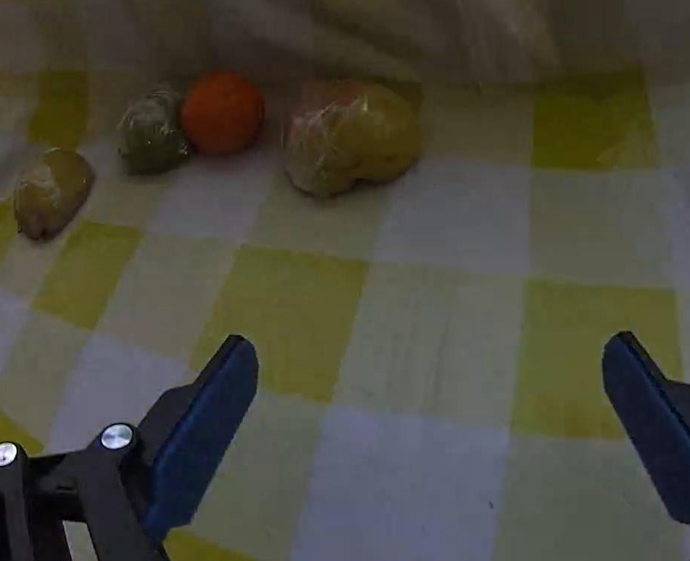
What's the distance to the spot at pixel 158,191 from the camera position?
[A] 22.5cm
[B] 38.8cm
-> A
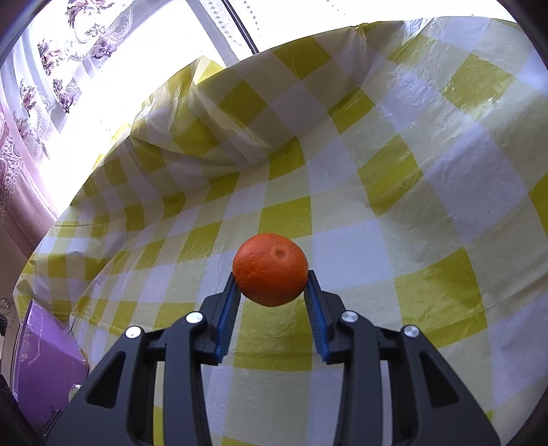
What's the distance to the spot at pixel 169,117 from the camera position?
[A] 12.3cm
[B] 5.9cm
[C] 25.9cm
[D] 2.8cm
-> C
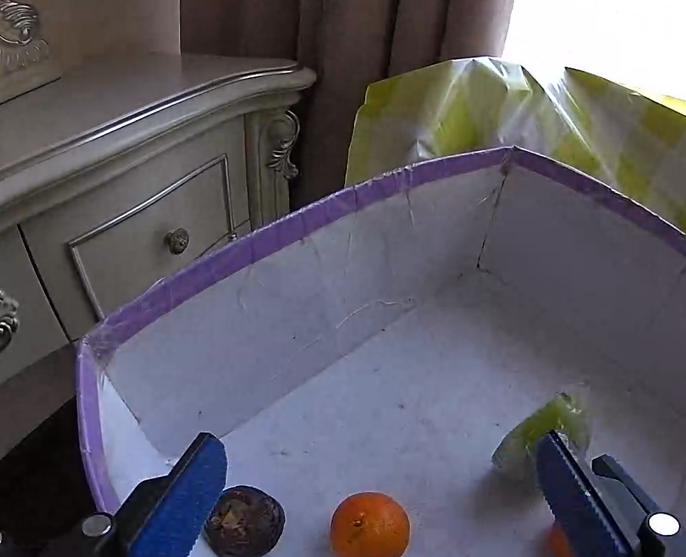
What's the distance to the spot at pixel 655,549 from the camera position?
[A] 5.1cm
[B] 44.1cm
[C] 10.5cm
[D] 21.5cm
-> A
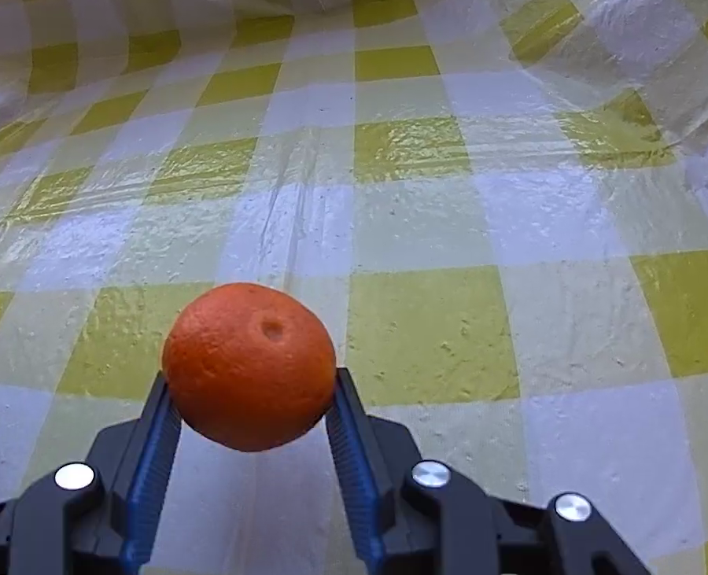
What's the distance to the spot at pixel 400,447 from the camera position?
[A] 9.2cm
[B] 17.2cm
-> A
